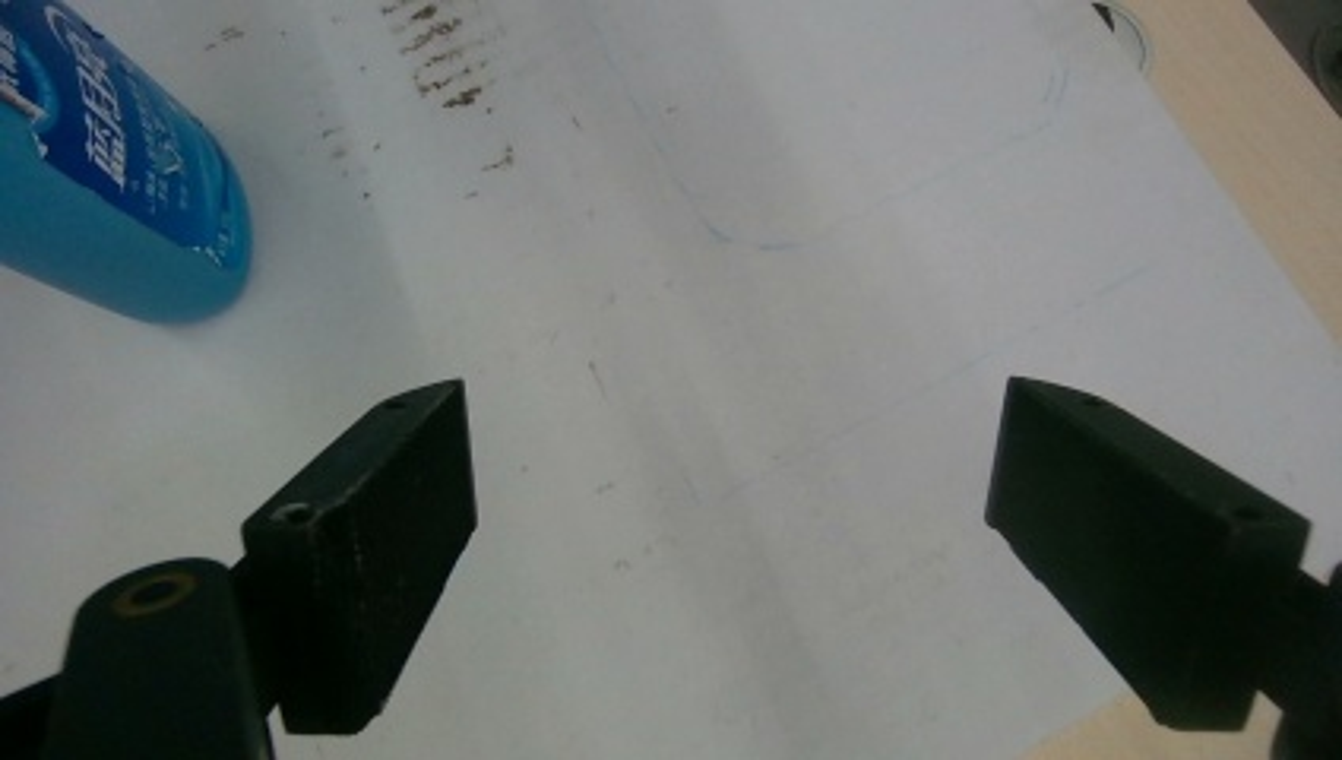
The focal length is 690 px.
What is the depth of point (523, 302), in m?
0.262
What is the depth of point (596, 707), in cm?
23.1
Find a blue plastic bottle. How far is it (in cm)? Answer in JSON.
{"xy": [125, 204], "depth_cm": 19.6}
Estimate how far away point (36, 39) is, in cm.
17.6
